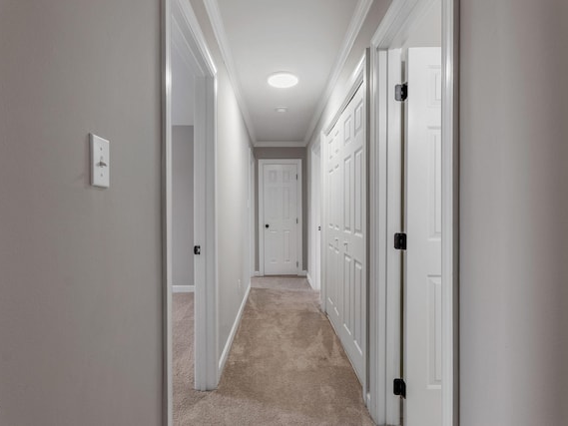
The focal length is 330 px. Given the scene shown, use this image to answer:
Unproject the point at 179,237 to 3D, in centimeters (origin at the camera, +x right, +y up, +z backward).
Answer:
(-158, -38, -495)

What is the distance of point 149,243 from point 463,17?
1200mm

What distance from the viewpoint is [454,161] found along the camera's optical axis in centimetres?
101

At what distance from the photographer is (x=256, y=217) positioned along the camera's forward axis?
5.82m

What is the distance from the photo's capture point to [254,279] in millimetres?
5473

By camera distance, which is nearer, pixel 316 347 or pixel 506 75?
pixel 506 75

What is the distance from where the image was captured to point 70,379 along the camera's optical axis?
2.22 ft

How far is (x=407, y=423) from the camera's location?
169cm

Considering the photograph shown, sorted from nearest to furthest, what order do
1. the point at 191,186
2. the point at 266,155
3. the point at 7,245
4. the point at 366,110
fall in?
the point at 7,245, the point at 366,110, the point at 191,186, the point at 266,155

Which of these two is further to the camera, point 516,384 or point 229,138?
point 229,138

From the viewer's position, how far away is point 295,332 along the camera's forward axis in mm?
3079

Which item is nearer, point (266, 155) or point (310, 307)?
point (310, 307)

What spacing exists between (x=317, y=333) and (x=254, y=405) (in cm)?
124

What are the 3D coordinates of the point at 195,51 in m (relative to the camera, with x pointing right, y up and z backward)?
(-0.47, 0.86, -1.75)

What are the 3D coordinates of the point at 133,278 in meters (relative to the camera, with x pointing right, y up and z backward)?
(-0.45, -0.20, -0.97)

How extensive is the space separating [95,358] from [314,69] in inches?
111

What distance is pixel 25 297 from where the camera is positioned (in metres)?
0.55

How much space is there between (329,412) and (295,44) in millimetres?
2507

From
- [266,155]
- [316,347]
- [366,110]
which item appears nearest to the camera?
[366,110]

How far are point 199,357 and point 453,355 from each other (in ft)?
5.15

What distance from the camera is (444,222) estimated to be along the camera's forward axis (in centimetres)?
105

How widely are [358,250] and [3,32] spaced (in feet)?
6.87

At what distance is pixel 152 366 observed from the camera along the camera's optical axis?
1117 mm
